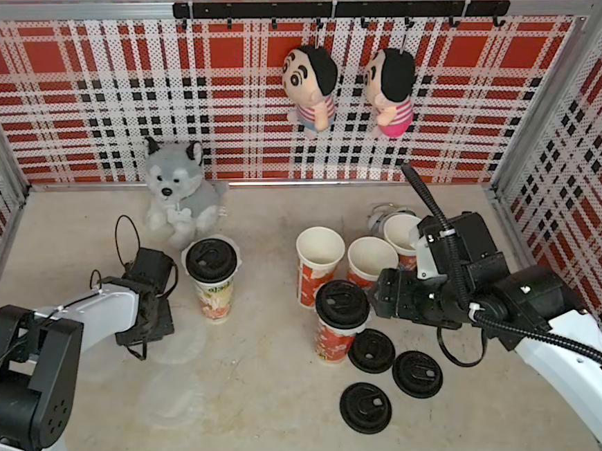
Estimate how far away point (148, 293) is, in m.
0.744
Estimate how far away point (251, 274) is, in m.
1.104
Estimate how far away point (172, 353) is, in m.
0.949
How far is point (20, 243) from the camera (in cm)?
114.2
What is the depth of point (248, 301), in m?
1.027
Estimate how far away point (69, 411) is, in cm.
52.5
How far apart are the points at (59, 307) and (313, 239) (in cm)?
49.4
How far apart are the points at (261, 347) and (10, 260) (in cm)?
57.9
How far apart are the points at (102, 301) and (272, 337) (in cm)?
42.5
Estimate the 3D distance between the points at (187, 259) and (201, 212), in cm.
24.8
